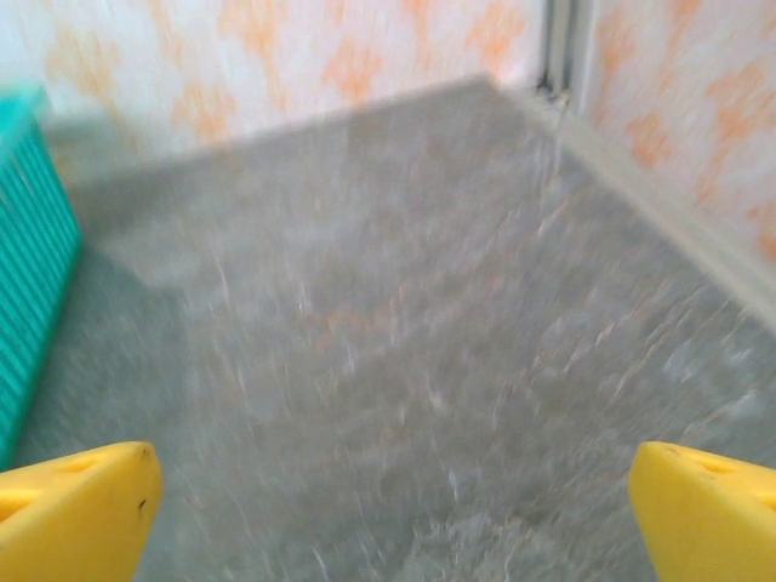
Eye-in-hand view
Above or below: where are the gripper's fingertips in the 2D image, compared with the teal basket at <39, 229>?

The gripper's fingertips appear below the teal basket at <39, 229> in the 2D image.

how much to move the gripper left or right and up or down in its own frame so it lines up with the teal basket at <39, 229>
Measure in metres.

You'd move 0.225 metres to the left and 0.025 metres down.

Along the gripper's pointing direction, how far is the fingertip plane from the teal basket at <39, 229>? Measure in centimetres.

That'd be 21.5 centimetres.

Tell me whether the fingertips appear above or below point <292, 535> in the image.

In the image, the fingertips are above point <292, 535>.

